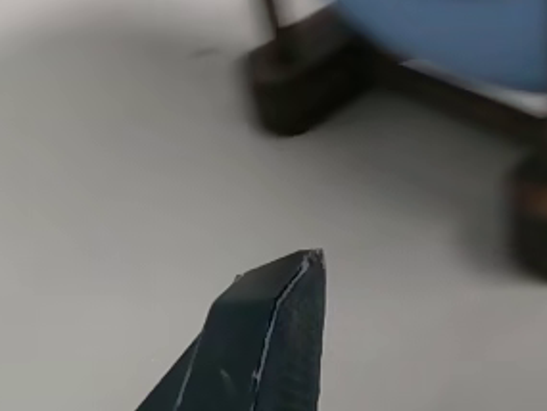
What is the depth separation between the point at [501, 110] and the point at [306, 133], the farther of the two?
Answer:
about 1.2 inches
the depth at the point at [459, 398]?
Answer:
about 5.4 inches
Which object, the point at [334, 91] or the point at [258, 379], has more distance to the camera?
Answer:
the point at [334, 91]
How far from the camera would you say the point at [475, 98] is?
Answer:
about 7.7 inches
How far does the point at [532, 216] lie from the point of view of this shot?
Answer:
about 6.1 inches
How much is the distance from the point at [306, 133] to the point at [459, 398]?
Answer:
about 4.1 inches
